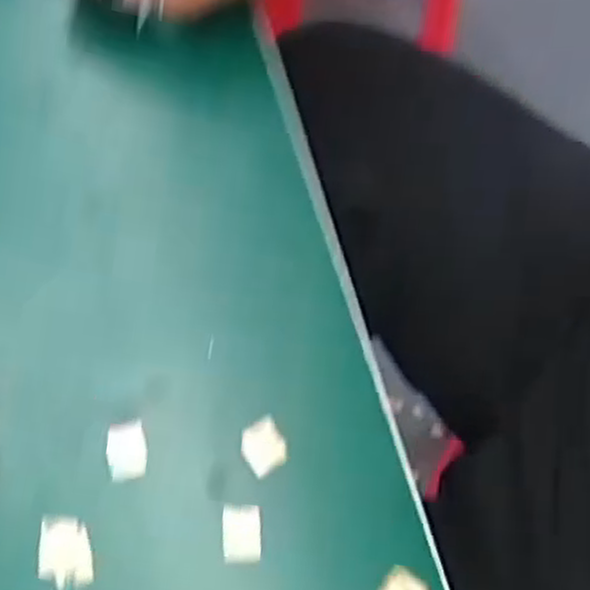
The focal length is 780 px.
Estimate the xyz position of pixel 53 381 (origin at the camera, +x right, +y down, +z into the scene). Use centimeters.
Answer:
(-10.7, 3.8, 33.8)

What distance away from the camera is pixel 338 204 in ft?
1.801

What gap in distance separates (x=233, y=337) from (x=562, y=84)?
46.2 centimetres

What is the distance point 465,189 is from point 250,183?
22.1cm

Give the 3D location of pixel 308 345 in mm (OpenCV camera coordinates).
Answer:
(6, 23, 353)

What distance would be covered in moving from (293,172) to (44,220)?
4.80 inches

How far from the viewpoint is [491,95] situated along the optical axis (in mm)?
523

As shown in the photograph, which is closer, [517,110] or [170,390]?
[170,390]

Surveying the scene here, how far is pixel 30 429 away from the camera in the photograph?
0.329 metres

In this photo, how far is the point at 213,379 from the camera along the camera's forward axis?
0.346 metres

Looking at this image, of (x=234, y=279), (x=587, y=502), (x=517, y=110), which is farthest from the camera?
(x=517, y=110)

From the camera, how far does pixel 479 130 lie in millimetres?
530

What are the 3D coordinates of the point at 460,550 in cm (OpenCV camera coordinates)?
(10.0, 15.5, 47.4)

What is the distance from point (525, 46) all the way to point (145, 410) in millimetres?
484

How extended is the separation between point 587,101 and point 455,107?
227mm

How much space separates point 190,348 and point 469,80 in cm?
28.6

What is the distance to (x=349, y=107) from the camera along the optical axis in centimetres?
51.7

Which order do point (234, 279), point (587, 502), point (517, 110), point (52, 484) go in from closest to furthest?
point (52, 484), point (234, 279), point (587, 502), point (517, 110)

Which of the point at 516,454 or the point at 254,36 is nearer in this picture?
the point at 254,36

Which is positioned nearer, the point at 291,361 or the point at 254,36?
the point at 291,361

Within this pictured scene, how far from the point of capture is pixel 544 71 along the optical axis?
676 millimetres

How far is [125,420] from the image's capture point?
33.5cm

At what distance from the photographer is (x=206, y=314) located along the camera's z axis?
0.354m
